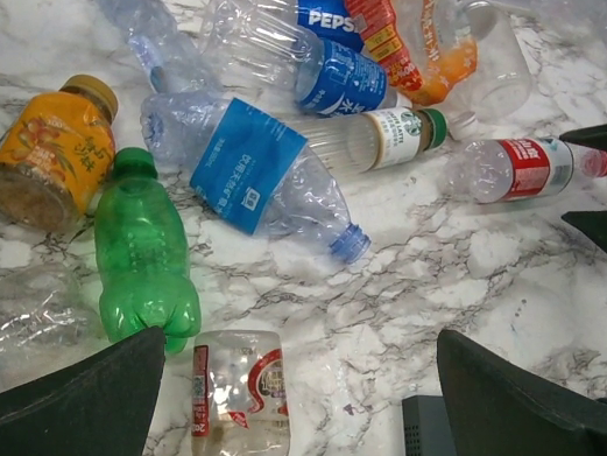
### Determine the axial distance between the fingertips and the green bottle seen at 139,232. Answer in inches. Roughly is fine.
About 5 inches, forward only.

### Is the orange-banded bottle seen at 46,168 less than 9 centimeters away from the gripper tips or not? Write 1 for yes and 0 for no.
0

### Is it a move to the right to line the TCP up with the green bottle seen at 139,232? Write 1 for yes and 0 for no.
0

